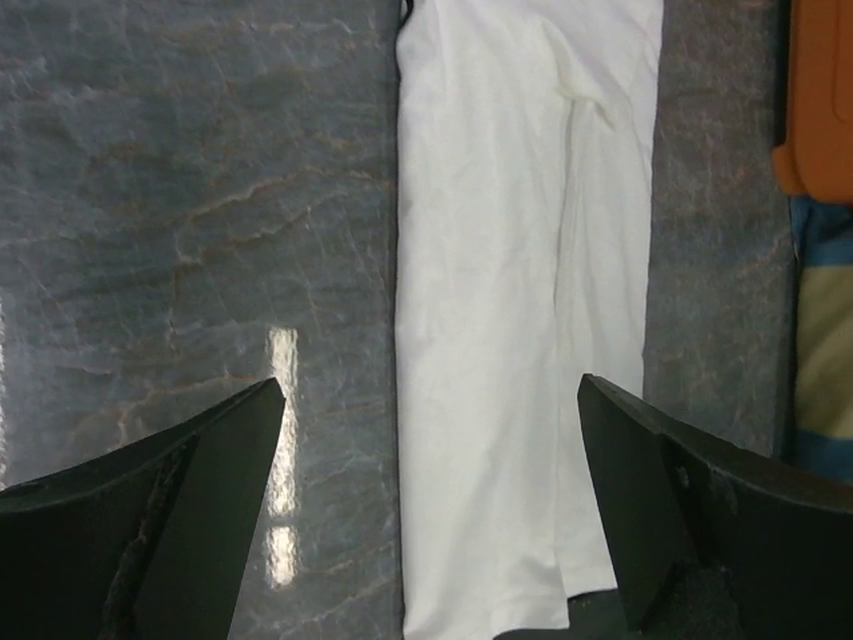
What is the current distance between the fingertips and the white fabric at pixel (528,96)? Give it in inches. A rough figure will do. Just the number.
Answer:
11
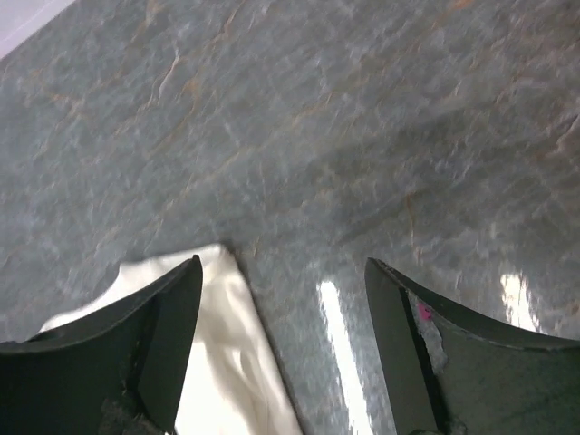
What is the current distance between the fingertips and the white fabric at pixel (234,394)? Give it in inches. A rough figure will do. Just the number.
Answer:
5
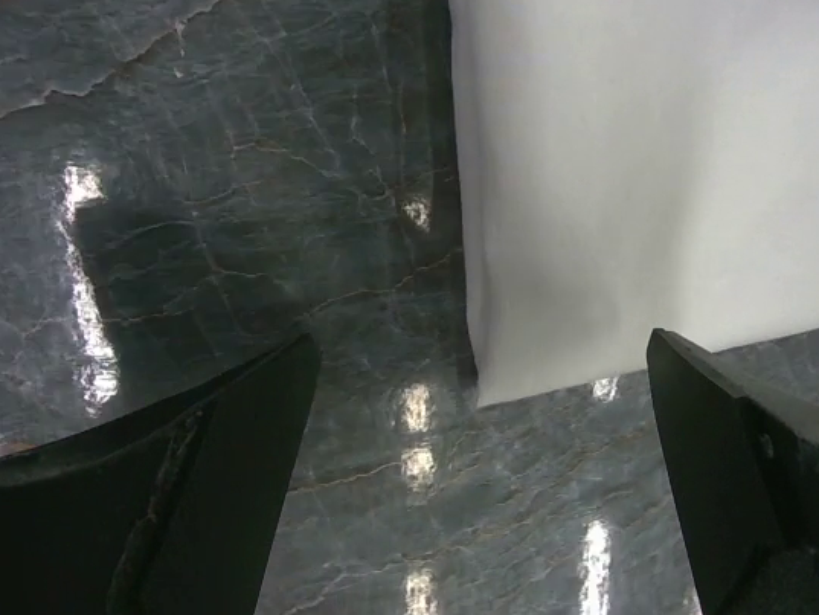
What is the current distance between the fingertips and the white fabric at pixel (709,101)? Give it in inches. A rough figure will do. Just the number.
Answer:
4
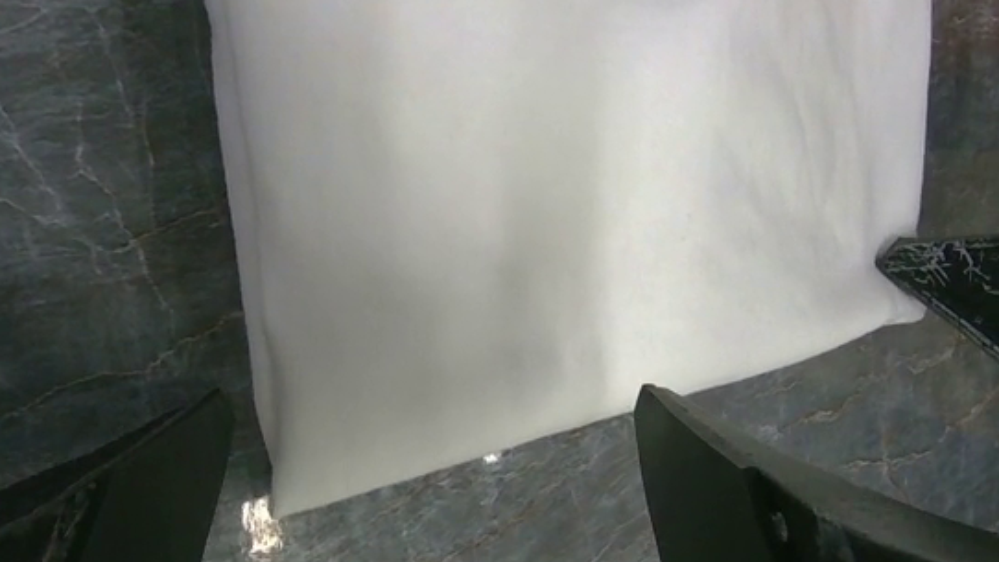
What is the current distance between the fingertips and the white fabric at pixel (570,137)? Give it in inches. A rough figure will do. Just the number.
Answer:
3
